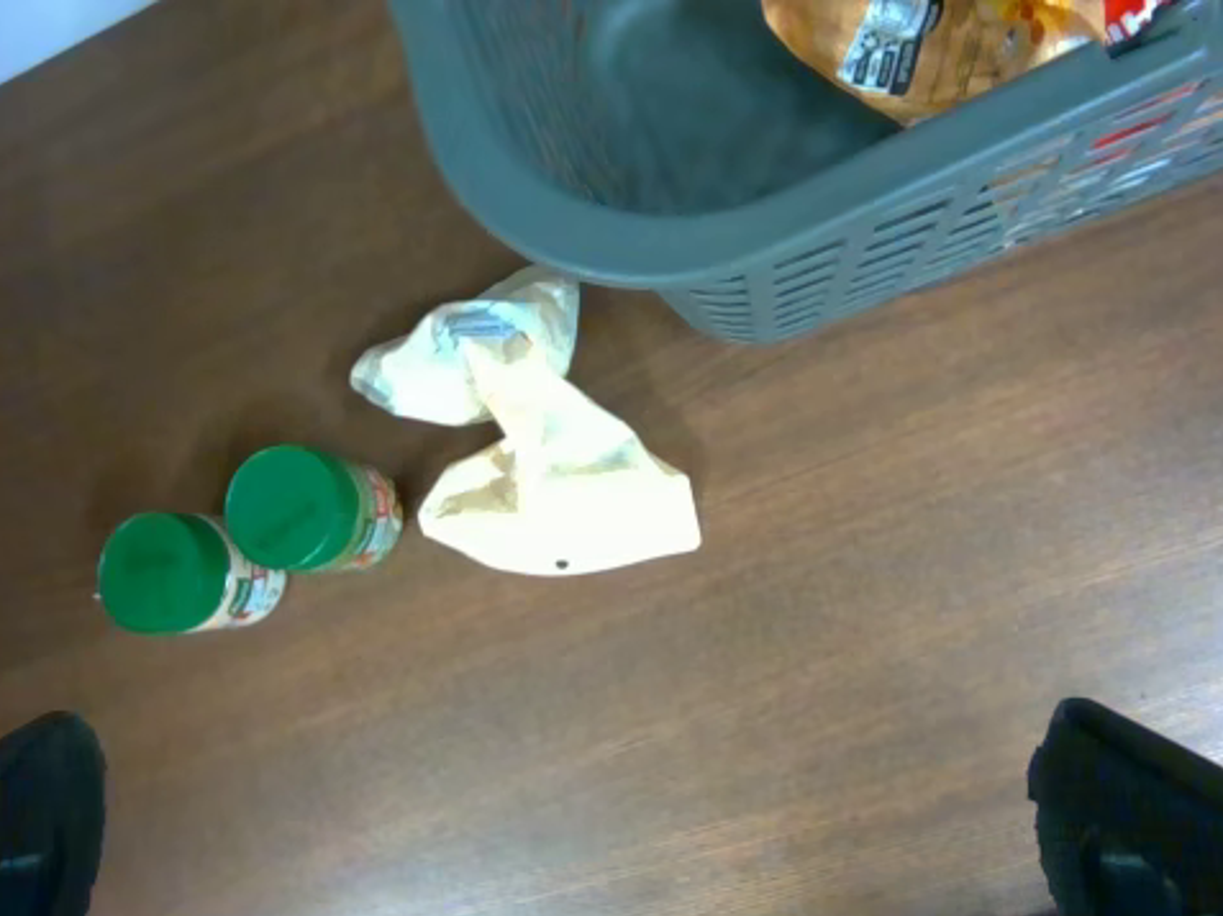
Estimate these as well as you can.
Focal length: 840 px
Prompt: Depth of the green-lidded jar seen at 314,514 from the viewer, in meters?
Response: 0.430m.

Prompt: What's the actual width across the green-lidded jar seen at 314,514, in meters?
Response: 0.061m.

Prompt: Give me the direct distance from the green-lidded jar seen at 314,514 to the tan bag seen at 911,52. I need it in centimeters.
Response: 37.2cm.

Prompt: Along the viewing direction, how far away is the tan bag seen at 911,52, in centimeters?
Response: 39.3cm.

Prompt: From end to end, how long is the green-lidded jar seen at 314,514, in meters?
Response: 0.095m.

